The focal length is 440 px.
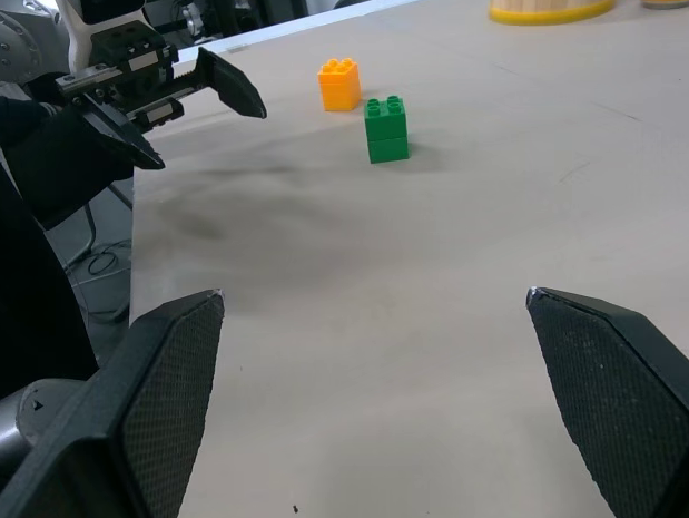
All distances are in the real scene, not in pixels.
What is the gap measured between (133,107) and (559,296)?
0.304 m

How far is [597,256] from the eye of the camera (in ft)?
0.710

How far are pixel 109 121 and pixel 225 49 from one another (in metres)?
0.528

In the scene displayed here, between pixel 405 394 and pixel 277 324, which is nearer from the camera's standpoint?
pixel 405 394

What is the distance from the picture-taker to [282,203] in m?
0.309

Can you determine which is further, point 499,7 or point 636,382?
point 499,7

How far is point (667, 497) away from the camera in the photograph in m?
0.063

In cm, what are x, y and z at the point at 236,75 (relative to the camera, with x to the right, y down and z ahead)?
(-7.9, -13.5, 32.1)

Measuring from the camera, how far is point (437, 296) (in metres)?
0.215

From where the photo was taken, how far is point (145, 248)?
11.50 inches

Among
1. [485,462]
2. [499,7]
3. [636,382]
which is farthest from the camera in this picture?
[499,7]

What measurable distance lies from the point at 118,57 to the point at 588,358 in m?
0.315

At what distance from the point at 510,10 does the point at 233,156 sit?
0.435m

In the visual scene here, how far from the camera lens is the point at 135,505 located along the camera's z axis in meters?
0.059

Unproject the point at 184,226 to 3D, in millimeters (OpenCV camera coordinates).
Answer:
(-112, -23, 306)

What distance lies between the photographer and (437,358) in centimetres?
18.7

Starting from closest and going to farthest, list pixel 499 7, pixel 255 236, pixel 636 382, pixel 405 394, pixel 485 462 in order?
pixel 636 382 → pixel 485 462 → pixel 405 394 → pixel 255 236 → pixel 499 7

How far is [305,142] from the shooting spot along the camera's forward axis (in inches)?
14.87

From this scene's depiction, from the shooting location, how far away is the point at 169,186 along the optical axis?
354mm

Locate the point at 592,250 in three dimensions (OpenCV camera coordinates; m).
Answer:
(0.124, -0.004, 0.221)

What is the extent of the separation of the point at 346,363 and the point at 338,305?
0.037 meters

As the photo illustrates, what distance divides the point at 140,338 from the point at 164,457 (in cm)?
1.9
